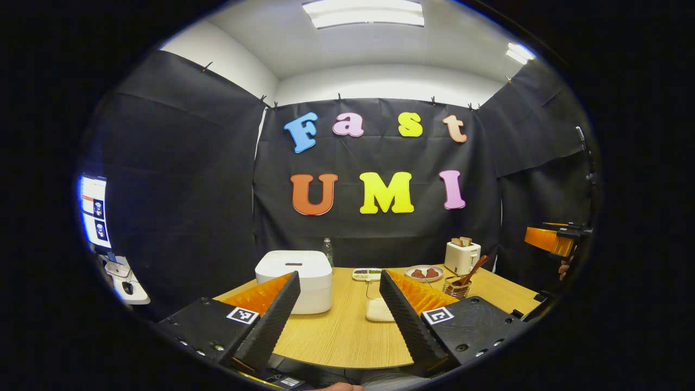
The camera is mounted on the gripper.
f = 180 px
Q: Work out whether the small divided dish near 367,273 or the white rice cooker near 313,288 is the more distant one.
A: small divided dish
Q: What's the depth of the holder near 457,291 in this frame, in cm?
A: 36.5
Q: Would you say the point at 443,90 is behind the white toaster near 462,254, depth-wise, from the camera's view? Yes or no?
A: yes
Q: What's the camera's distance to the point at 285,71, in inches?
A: 61.4
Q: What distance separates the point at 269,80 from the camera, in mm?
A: 1516
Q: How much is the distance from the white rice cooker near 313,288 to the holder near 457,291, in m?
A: 0.422
